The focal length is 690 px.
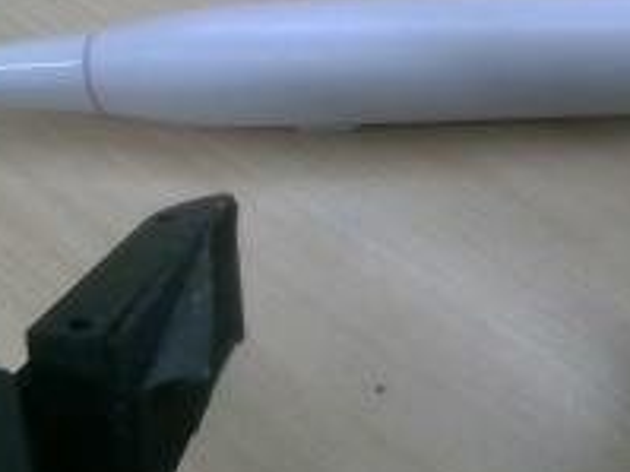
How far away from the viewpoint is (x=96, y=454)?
0.07 meters

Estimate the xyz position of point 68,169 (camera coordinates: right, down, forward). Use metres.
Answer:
(-0.050, -0.014, 0.149)

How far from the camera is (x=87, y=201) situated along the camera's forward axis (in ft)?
0.48

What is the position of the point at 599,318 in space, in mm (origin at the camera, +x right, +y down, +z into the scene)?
(53, 15, 123)

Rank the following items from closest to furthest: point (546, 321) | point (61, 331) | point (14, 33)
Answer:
point (61, 331) < point (546, 321) < point (14, 33)

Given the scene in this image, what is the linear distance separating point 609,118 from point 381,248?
57mm

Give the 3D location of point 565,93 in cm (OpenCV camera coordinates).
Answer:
(4.9, -2.8, 12.7)

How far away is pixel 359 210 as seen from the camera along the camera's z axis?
137mm

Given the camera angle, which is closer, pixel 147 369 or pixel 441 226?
pixel 147 369

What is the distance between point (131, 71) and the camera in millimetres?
138

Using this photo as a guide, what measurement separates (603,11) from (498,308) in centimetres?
6.1

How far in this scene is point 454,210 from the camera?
0.14 m

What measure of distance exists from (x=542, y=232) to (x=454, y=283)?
0.02 m

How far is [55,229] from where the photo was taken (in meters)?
0.14

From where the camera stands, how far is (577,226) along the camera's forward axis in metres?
0.13

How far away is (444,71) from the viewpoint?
129mm

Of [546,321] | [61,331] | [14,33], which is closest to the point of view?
[61,331]

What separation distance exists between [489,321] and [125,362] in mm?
76

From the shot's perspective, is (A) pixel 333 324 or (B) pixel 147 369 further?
(A) pixel 333 324

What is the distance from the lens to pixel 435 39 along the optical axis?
0.421 ft

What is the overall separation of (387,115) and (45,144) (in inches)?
2.83

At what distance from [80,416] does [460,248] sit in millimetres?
82

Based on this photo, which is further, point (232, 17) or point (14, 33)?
point (14, 33)
